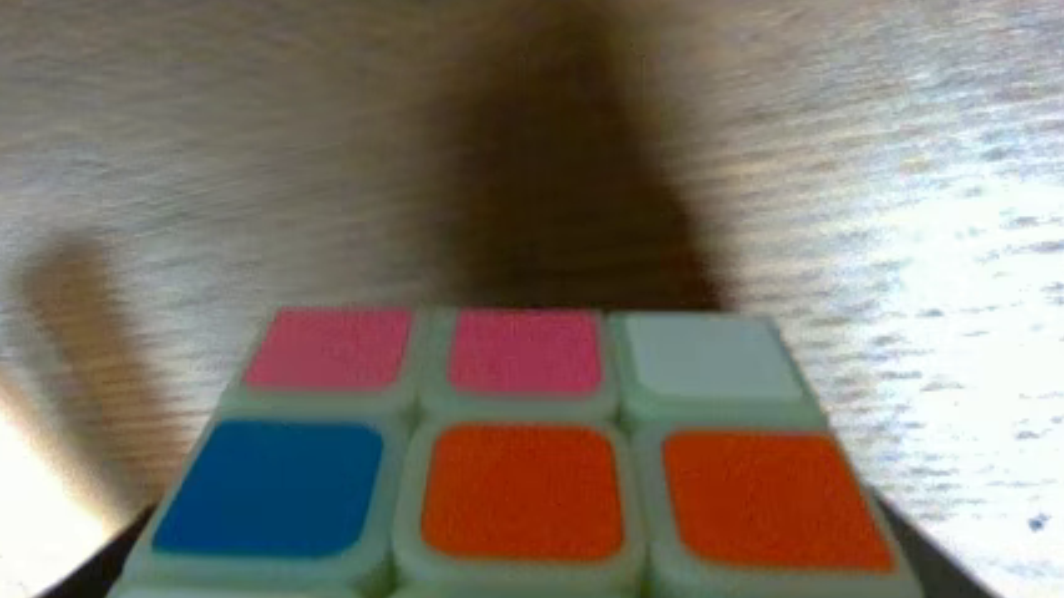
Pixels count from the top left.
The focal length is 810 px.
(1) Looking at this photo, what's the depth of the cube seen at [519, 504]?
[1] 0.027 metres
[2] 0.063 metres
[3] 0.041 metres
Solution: [2]
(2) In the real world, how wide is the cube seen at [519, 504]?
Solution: 0.018 metres.
